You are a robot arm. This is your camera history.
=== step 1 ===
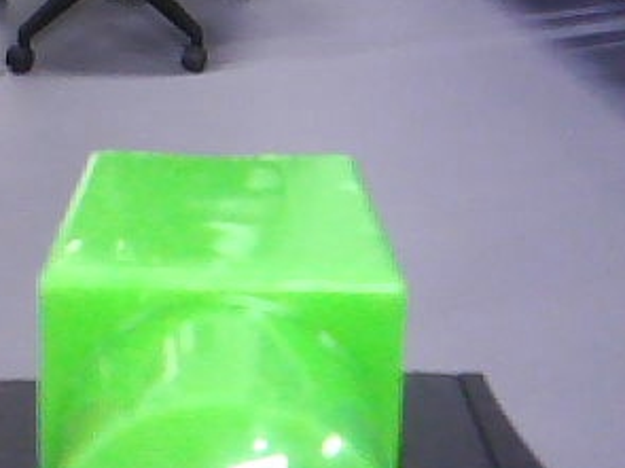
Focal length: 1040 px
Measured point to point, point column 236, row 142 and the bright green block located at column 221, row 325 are 1.97 m apart.
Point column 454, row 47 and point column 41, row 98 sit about 0.93 m from each other.
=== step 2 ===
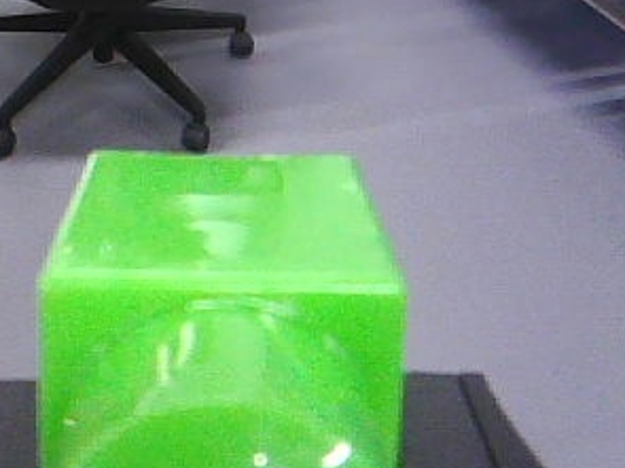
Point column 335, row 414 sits 0.09 m from the camera.
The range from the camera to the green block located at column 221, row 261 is 0.10 m.
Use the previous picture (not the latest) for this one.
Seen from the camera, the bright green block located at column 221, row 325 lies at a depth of 0.09 m.
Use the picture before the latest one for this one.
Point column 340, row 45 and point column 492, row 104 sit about 0.38 m from each other.
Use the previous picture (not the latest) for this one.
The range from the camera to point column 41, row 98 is 2.11 m.
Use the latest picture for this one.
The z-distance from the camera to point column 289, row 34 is 2.38 m.
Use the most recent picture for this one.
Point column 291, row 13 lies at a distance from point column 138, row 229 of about 2.41 m.
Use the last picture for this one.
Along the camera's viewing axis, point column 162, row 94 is 2.15 m out.
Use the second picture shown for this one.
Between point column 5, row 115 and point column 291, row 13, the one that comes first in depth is point column 5, row 115.
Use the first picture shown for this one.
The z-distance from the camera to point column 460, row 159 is 2.06 m.
